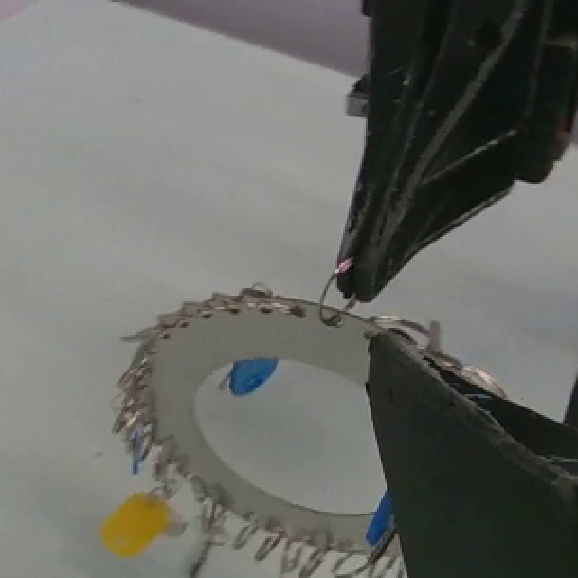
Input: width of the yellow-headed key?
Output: 0.025 m or so.
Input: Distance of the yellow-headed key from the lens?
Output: 0.357 m from the camera.
